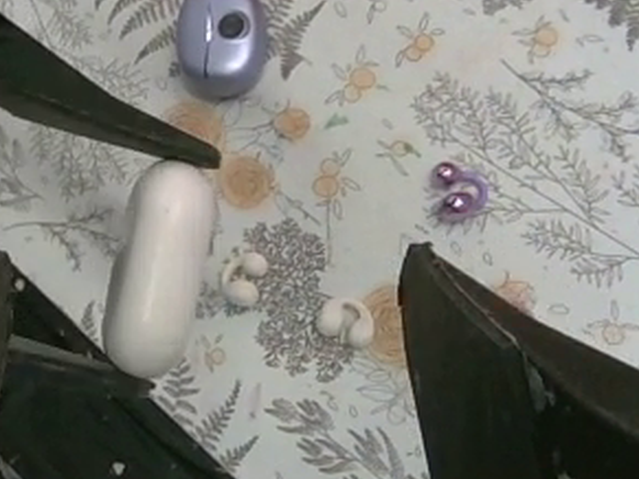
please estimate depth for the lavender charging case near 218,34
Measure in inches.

17.2

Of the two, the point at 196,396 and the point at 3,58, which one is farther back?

point at 196,396

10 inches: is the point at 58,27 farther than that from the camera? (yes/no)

yes

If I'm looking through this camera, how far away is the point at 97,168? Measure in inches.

18.2

